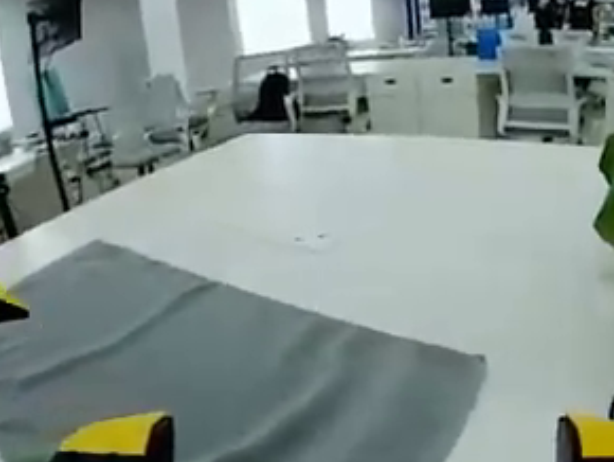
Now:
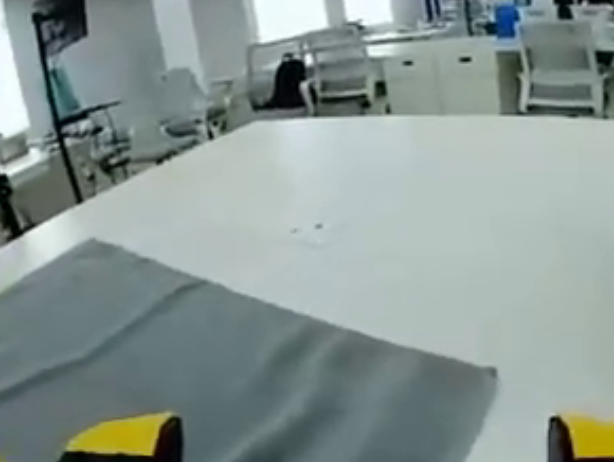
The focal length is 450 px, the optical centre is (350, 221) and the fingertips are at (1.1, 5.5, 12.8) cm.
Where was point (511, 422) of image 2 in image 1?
[502, 398]
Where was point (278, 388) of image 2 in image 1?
[299, 373]
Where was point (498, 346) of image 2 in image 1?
[485, 338]
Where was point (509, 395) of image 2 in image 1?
[497, 378]
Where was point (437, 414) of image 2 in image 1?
[436, 392]
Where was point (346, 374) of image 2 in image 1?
[359, 360]
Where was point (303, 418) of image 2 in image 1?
[326, 396]
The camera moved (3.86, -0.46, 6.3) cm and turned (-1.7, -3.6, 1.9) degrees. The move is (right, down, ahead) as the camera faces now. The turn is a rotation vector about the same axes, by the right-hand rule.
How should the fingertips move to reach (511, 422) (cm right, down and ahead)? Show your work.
In image 1: (502, 398)
Lens distortion: too large to triangulate
Estimated depth ≈ 26.2 cm
Right of the camera ≈ 10.6 cm
Down from the camera ≈ 13.3 cm
From the fingertips = (right, down, depth) − fingertips = (10.6, 13.3, 26.2) − (1.1, 5.5, 12.8) = (9.5, 7.8, 13.4) cm
Would the fingertips close on that exact spot? no
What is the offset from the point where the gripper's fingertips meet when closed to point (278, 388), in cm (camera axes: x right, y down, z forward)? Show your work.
In image 1: (299, 373)
Lens distortion: small
Without the rotation = (299, 373) rotated by (1.7, 3.6, -1.9) degrees = (333, 359)
Shift in x = 333 − 278 = 55 px
Pixels from centre = 333 − 350 = -17 px
Depth = (focal length × move right − pixels from centre × move ahead) / shift = (450 × 3.86 − (-17) × 6.3) / 55 = (1737 − (-107.1)) / 55 = 1844.1 / 55 = 33.5 cm
Right of the camera ≈ -5.7 cm
Down from the camera ≈ 13.3 cm
From the fingertips = (right, down, depth) − fingertips = (-5.7, 13.3, 33.5) − (1.1, 5.5, 12.8) = (-6.8, 7.8, 20.7) cm
Would the fingertips close on that exact spot? no
